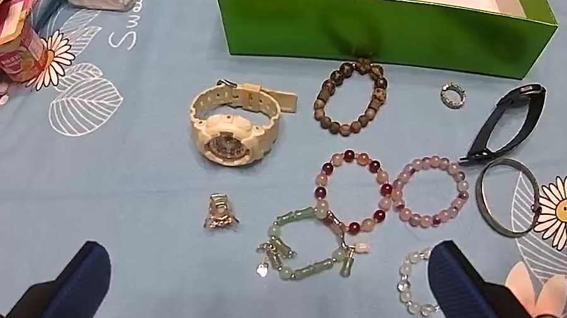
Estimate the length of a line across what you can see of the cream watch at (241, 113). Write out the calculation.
Actual size ≈ 6.3 cm
Opposite edges: (229, 165), (249, 83)
Apparent size = √((249 - 229)² + (165 - 83)²) = 84 px
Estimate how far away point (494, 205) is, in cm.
25.1
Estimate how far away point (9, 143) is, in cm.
30.2
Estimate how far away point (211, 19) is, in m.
0.357
